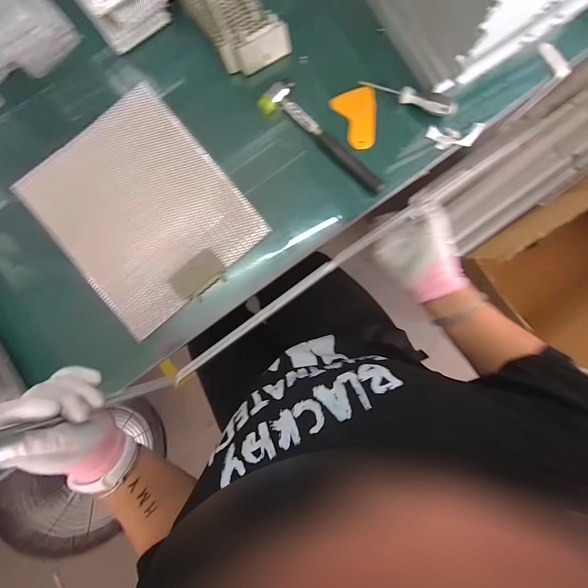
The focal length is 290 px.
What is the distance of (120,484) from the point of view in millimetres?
325

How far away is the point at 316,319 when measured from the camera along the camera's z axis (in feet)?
1.943

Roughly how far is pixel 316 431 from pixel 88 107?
75.7 centimetres

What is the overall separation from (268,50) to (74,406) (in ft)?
1.870

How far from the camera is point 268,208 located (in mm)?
1184

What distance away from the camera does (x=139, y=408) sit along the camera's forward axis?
3.372ft

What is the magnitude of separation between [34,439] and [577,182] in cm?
100.1

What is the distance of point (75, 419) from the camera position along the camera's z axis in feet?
0.914

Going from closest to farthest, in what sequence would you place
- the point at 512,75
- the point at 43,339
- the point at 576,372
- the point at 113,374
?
1. the point at 576,372
2. the point at 512,75
3. the point at 43,339
4. the point at 113,374

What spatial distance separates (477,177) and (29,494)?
1382mm

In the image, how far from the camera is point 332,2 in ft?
1.957

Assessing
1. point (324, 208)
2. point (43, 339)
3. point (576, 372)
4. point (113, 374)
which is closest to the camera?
point (576, 372)

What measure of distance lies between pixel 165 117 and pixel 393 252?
17.00 inches

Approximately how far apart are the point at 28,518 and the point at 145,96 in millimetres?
1074

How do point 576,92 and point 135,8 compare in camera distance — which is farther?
point 576,92

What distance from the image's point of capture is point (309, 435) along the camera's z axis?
28.4 centimetres

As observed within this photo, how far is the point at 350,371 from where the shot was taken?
0.313 meters

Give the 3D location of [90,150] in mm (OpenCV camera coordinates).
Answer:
(-338, -238, 478)

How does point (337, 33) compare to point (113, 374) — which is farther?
point (113, 374)

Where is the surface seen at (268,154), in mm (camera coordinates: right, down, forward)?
(-98, -533, 1100)

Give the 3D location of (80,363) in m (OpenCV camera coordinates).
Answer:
(-0.498, 0.162, 0.673)

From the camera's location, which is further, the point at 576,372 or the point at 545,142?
the point at 545,142

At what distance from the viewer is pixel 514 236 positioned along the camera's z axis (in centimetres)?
57.8
